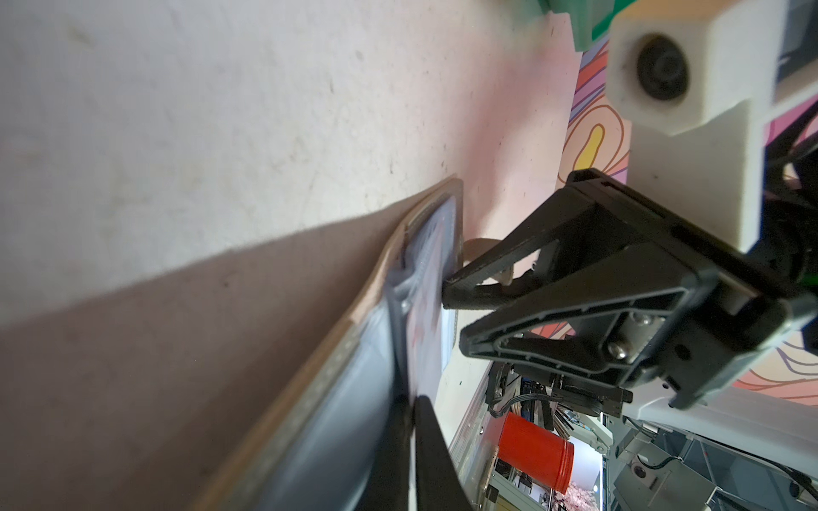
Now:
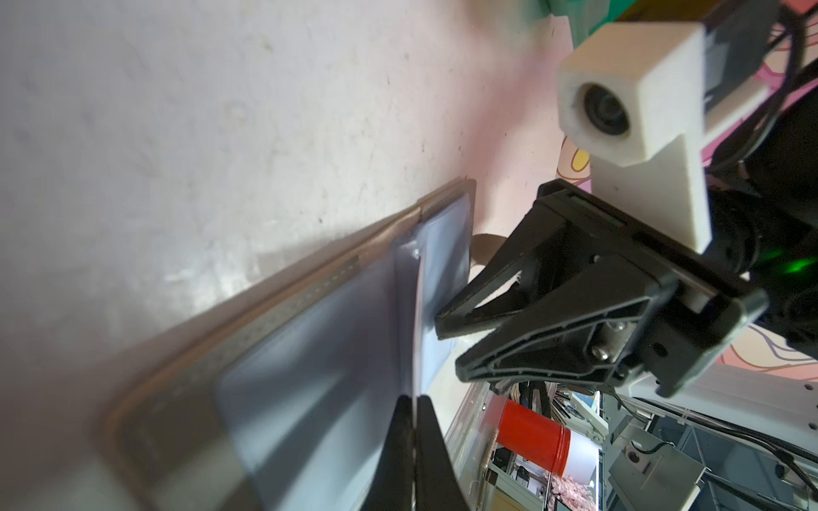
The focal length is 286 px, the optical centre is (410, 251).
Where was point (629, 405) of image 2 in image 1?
[635, 420]
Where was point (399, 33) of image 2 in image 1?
[350, 21]
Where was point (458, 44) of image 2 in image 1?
[438, 40]
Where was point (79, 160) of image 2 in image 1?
out of view
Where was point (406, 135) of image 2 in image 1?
[368, 154]
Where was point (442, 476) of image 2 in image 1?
on the gripper
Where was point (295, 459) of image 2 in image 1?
out of view
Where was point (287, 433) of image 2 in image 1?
out of view
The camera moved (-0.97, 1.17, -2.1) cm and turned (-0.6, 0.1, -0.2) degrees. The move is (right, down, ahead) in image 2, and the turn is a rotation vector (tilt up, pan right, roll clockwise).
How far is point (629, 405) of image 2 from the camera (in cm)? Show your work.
Same point in image 1: (635, 420)
Lens distortion: small, but non-square pixels can throw off triangulation
Estimated depth ≈ 69.3 cm
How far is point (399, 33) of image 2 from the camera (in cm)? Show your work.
Same point in image 1: (350, 21)
Lens distortion: small, but non-square pixels can throw off triangulation
Estimated depth ≈ 8.1 cm
